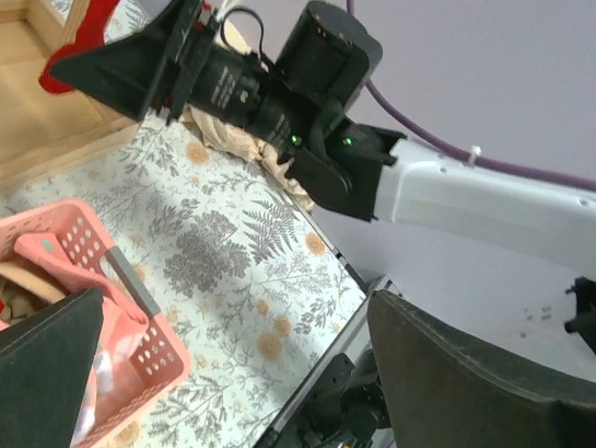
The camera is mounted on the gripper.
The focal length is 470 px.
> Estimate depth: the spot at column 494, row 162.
Roughly 38 centimeters
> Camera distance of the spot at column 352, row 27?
Roughly 36 centimeters
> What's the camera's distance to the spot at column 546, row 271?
Roughly 74 centimeters
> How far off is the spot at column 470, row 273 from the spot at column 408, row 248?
Roughly 10 centimeters
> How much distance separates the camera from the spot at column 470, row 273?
Roughly 80 centimeters
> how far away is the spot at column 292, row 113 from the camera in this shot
Roughly 39 centimeters
